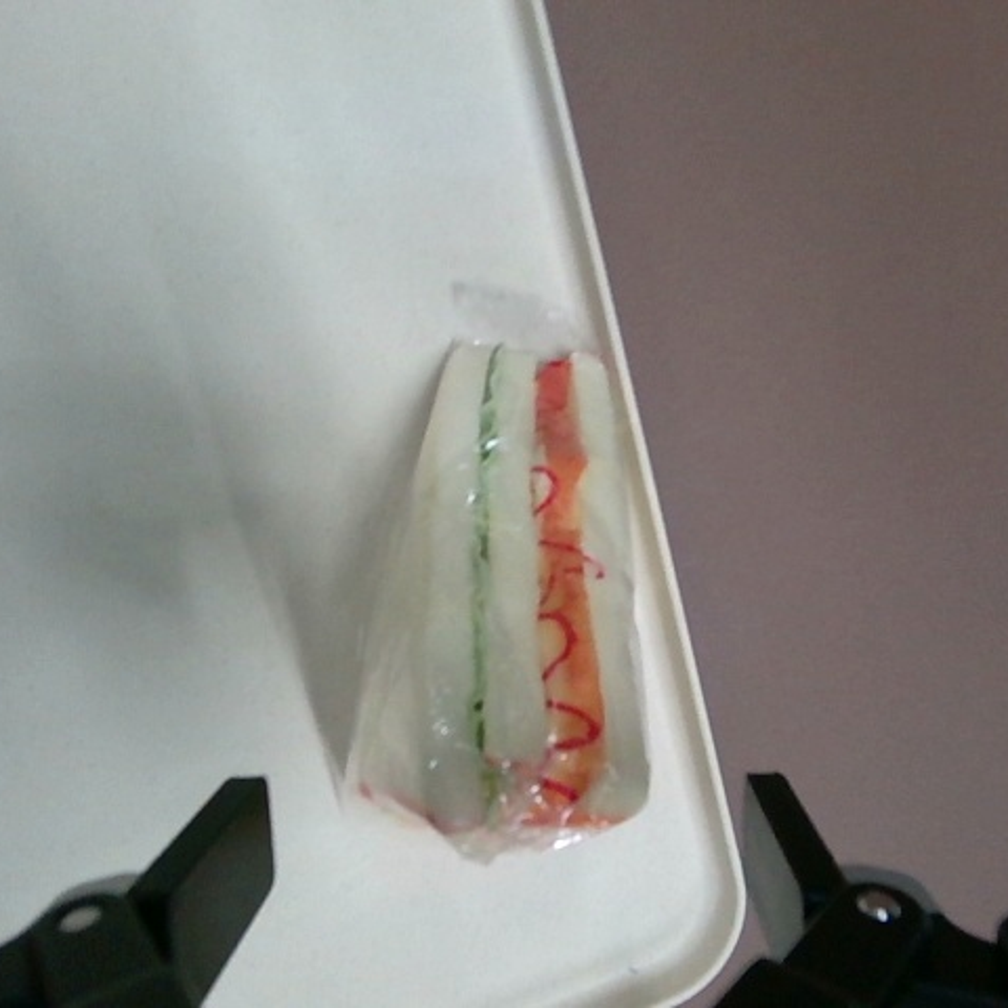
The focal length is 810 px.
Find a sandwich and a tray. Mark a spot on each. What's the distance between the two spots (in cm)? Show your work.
Sandwich: at (517, 610), depth ~ 19.6 cm
Tray: at (135, 418), depth ~ 21.4 cm
Offset in the image plane ~ 11.3 cm
Depth offset = 21.4 - 19.6 = 1.8 cm
Distance = sqrt(offset in the image plane**2 + depth offset**2) = sqrt(11.3**2 + 1.8**2) = 11.4 cm
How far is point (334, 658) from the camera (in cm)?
23.2
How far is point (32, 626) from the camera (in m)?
0.210
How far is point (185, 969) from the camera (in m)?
0.106
